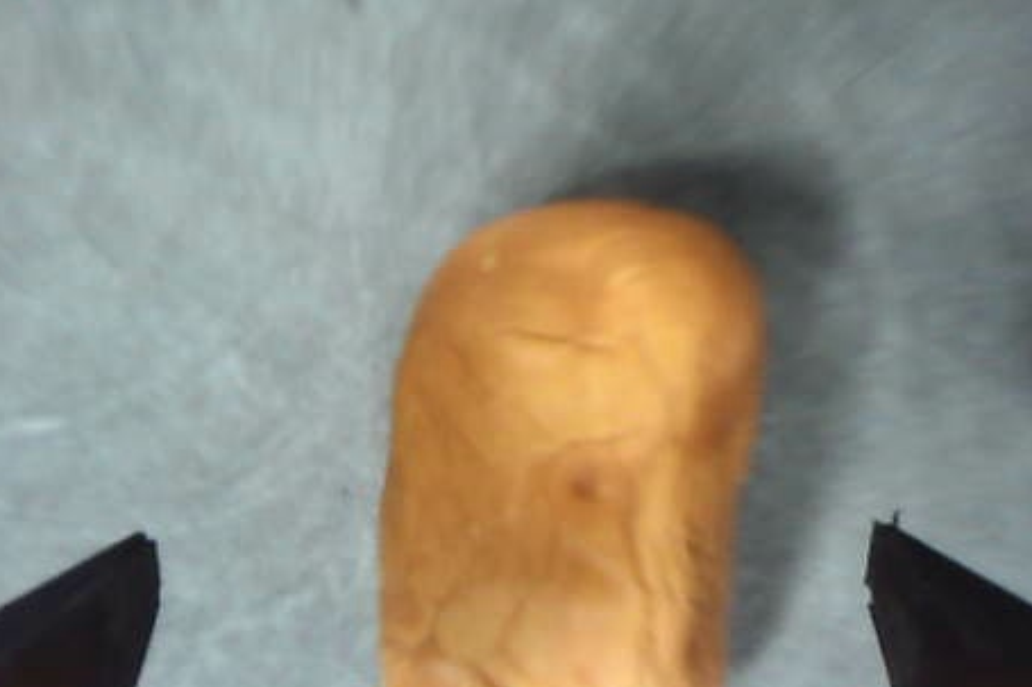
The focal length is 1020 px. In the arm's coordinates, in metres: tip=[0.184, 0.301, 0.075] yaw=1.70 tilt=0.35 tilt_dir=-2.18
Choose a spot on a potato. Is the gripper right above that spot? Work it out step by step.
Potato: at (577, 388)
Going straight down, the gripper lands at: (523, 561)
Offset right in the image ≈ 0.006 m
Offset up in the image ≈ 0.021 m
Image right, in the arm's axes = (cos(yaw), sin(yaw)) = (cos(1.70), sin(1.70)) = (-0.129, 0.992)
Image up, in the arm's axes = (-sin(yaw), cos(yaw)) = (-0.992, -0.129)
Move = offset right * image right + offset up * image up = 0.006 * (-0.129, 0.992) + 0.021 * (-0.992, -0.129) = (-0.022, 0.003) m
Target = tip + move = (0.184, 0.301) + (-0.022, 0.003) = (0.162, 0.304) m
Length of the move = sqrt((-0.022)^2 + 0.003^2) = 0.022 m
Lined up (within 0.02 m)? 0.022 >= 0.02, so no
